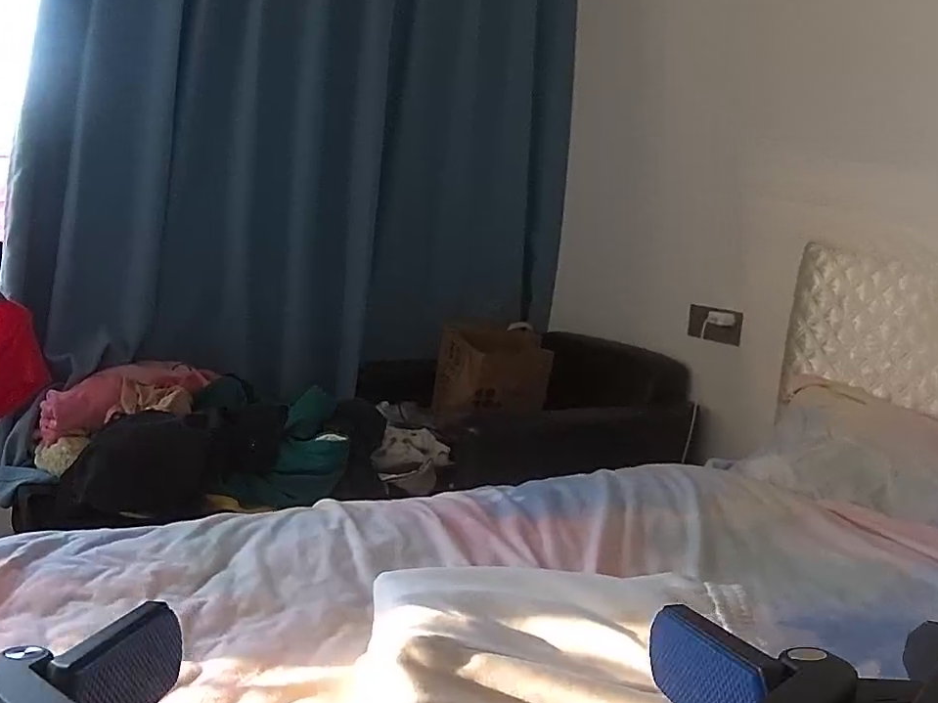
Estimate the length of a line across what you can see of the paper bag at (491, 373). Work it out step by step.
Physical span: about 31.6 cm
Opposite edges: (435, 375), (550, 372)
Apparent span = sqrt((550 - 435)^2 + (375 - 372)^2) = 115 px
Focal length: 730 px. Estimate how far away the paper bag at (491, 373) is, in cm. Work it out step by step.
Distance = focal length * physical span / apparent span = 730 * 31.6 / 115 = 200.6 cm
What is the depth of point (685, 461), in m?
1.752
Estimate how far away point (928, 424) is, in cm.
106.7
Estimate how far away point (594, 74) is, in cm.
195.8
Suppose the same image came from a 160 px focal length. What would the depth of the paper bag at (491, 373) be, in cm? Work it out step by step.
Distance = focal length * physical span / apparent span = 160 * 31.6 / 115 = 44.0 cm
